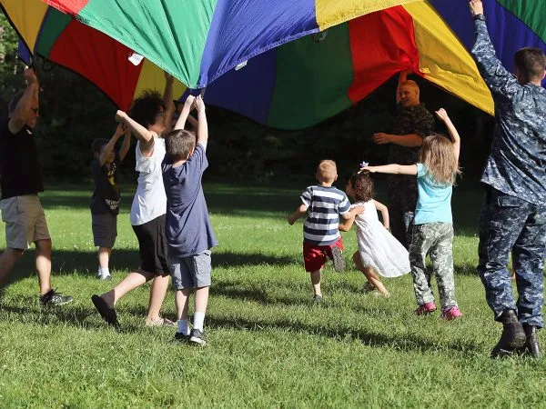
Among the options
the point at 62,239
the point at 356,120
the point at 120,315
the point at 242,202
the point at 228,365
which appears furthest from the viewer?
the point at 356,120

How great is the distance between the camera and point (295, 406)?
791 centimetres

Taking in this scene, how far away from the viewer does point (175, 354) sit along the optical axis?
978 cm

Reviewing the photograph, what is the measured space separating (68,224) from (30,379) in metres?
20.9

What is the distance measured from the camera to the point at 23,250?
44.8 ft

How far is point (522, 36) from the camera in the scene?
545 inches

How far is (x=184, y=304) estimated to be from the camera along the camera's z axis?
10.7m

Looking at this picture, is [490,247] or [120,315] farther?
[120,315]

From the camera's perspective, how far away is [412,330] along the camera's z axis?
37.9ft

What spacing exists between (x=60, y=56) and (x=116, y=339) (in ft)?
20.9

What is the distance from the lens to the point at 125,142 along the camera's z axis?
533 inches

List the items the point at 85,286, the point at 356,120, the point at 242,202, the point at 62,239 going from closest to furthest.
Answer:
1. the point at 85,286
2. the point at 62,239
3. the point at 242,202
4. the point at 356,120

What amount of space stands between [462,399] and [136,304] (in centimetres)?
582

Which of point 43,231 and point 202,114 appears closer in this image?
point 202,114

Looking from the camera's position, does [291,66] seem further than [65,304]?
Yes

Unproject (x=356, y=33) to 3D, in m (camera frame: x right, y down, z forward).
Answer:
(0.80, -1.64, 16.95)

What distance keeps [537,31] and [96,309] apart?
155 inches

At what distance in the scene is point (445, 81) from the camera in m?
15.4

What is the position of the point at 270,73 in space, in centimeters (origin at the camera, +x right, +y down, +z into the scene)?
(-2, -133, 1789)

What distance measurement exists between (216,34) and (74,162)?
56774 millimetres

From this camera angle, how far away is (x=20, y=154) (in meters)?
13.7

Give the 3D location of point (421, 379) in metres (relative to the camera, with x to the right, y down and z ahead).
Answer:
(0.74, 0.87, 8.79)

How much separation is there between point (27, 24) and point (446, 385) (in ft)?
23.0
